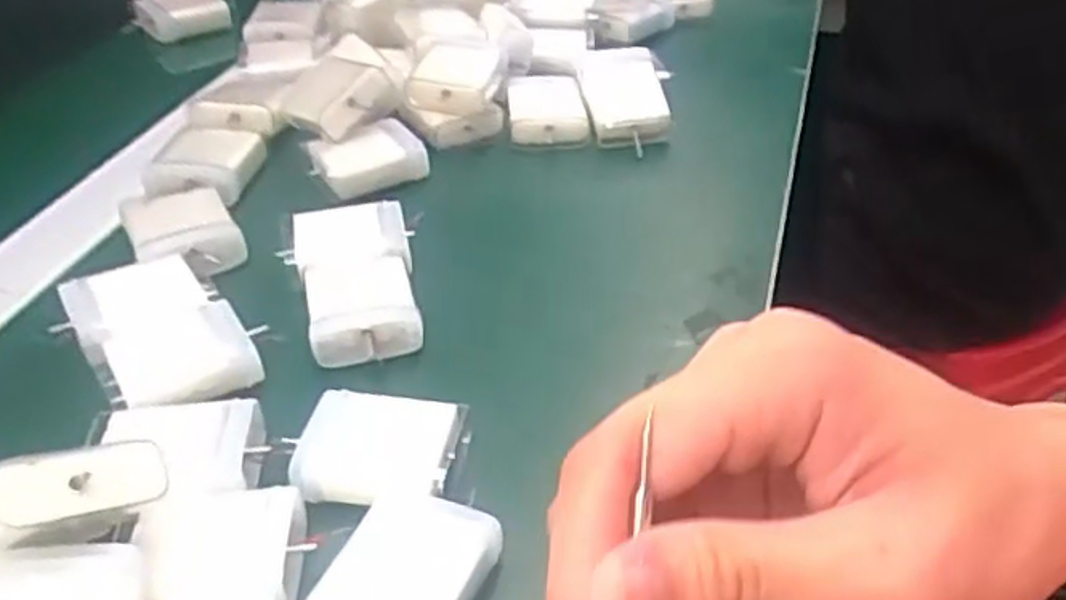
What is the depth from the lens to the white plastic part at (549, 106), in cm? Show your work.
Edge pixels: (507, 111), (587, 111)
Actual size across the line of sight ≈ 4.4 cm
Size in the image = 587 − 507 = 80 px
Focal length ≈ 960 px
Distance from the camera = focal length × actual size / size in the image = 960 × 4.4 / 80 = 52.8 cm
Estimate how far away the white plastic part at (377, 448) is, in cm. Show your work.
Edge pixels: (290, 455), (455, 454)
Actual size across the line of sight ≈ 5.6 cm
Size in the image = √((455 − 290)² + (455 − 454)²) = 165 px
Distance from the camera = focal length × actual size / size in the image = 960 × 5.6 / 165 = 32.6 cm
